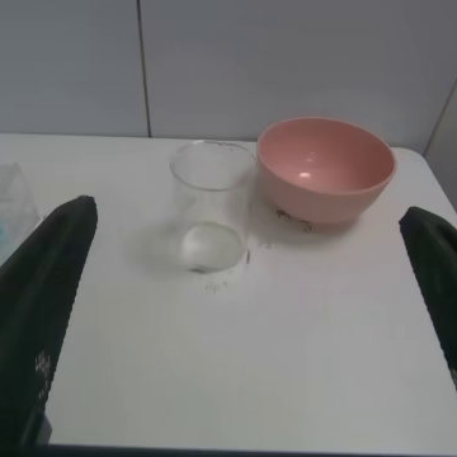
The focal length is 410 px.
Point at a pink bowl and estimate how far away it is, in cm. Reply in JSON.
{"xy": [325, 160], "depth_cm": 50.5}
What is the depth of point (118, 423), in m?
0.306
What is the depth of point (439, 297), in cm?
10.1
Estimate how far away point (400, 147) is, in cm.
59.2
